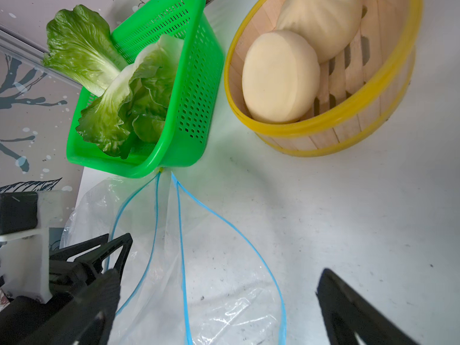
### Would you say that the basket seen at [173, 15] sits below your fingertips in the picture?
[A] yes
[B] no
B

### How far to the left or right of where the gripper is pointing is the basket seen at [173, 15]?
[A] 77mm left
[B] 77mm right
A

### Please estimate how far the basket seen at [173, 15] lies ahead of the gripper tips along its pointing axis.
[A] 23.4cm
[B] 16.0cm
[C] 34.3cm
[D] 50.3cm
C

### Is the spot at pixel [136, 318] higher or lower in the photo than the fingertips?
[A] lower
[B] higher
A

